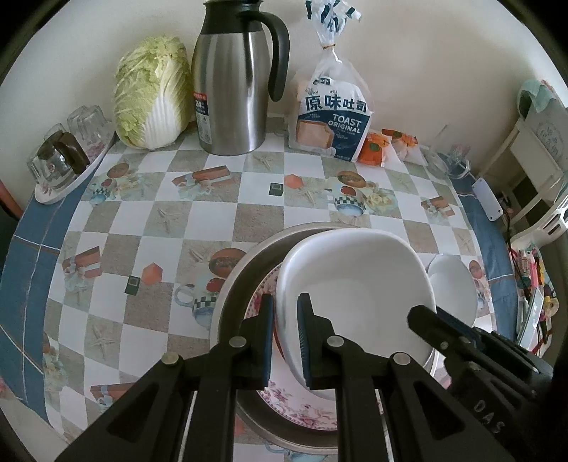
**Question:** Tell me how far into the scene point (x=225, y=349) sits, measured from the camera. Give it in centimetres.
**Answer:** 7.5

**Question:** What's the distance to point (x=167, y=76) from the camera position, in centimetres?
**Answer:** 21.4

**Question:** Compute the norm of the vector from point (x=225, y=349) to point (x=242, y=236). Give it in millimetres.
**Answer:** 209

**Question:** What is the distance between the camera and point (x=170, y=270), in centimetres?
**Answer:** 24.2

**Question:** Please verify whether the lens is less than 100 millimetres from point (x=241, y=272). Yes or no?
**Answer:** No

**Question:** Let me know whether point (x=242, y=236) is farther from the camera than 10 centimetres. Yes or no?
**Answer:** Yes

